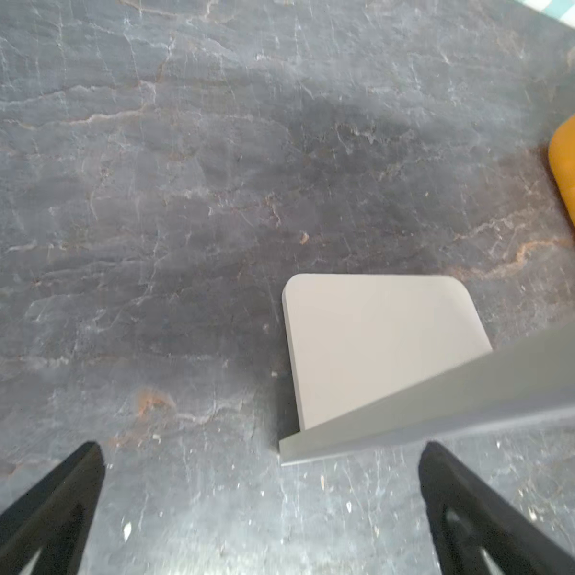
Q1. Say whether the arm needs to shift left or right to align with the white holder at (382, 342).
A1. right

Q2. The white holder: still ahead of the fingertips after they advance 8.4 centimeters in the direction they face?
A2. yes

